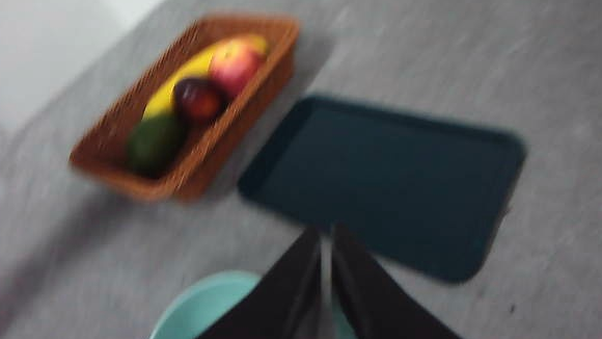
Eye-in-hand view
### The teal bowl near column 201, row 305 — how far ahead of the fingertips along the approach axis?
20 cm

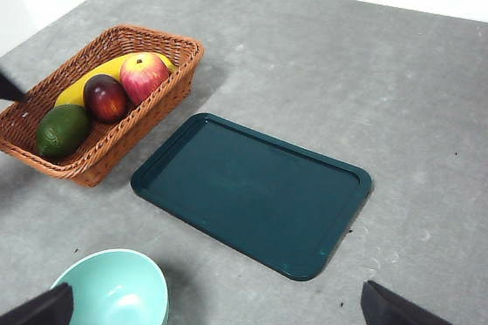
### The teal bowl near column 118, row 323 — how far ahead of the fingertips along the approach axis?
22 cm

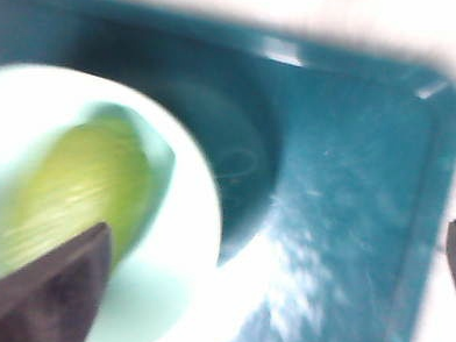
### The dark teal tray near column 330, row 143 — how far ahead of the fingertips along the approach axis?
11 cm

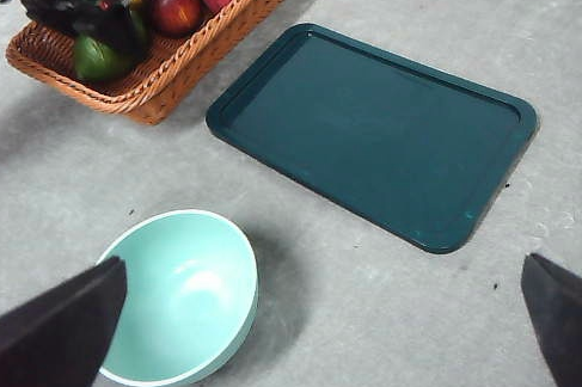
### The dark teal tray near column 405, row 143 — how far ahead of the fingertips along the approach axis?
32 cm

